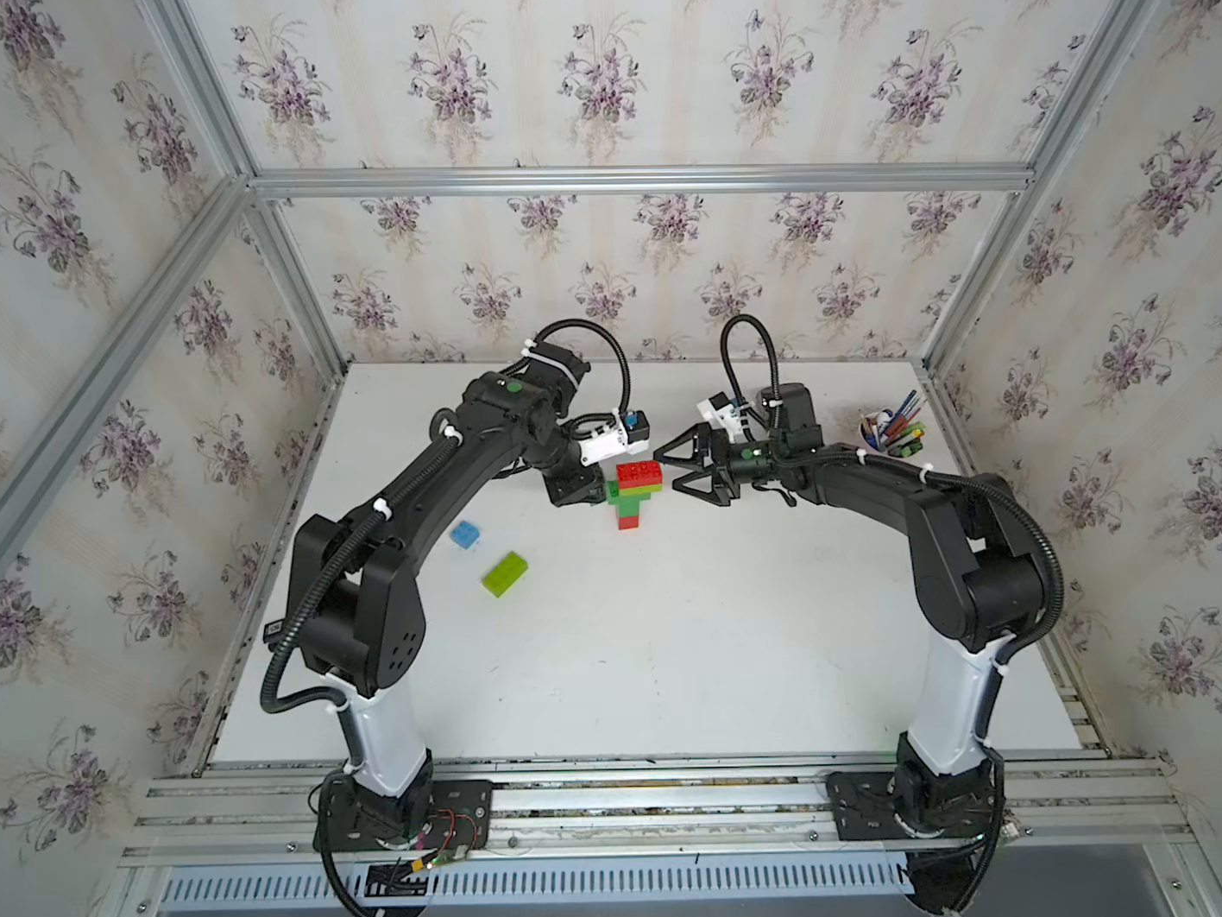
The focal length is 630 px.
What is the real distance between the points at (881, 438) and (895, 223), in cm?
36.8
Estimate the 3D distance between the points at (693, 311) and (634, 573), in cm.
50.7
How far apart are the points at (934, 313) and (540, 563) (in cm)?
86.9
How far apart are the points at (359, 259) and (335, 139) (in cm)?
21.1
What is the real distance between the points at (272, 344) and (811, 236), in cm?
93.1
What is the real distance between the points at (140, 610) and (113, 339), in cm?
32.5
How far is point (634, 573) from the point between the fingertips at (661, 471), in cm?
16.5
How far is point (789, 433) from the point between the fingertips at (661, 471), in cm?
19.7
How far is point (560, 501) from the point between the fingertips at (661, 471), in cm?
20.0
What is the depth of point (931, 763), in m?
0.643
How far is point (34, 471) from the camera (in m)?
0.590
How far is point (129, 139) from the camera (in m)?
0.744
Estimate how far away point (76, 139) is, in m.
0.669
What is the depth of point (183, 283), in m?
0.778
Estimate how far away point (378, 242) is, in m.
1.057
